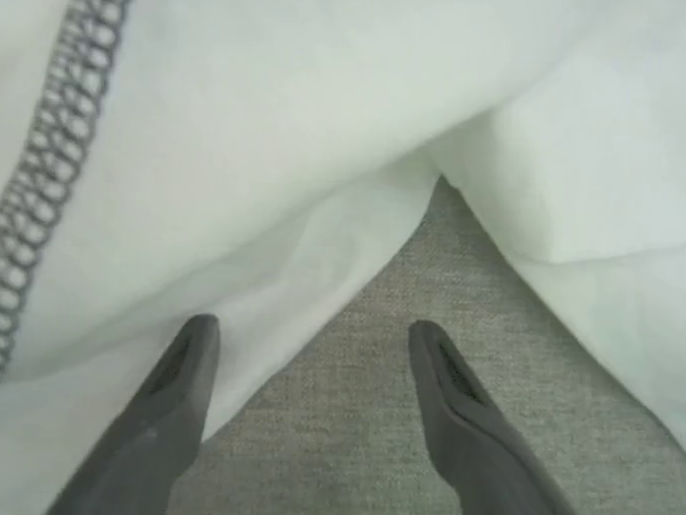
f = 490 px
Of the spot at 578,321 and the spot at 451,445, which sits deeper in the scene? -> the spot at 578,321
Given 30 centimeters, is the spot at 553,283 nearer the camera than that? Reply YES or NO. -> YES
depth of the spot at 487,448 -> 7.6 centimeters
